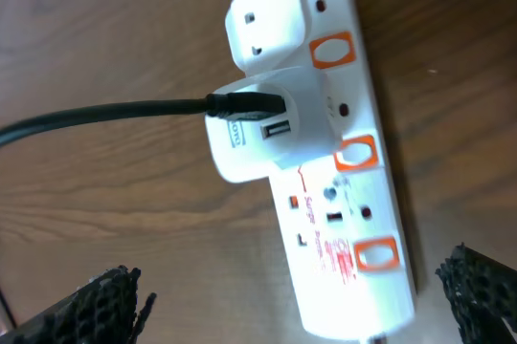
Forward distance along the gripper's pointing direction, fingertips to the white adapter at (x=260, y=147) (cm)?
About 6.6 centimeters, forward only.
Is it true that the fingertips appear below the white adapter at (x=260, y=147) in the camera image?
Yes.
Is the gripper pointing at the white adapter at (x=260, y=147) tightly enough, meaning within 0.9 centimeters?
no
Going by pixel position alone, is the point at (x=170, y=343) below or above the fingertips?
The point at (x=170, y=343) appears below the fingertips in the 2D image.
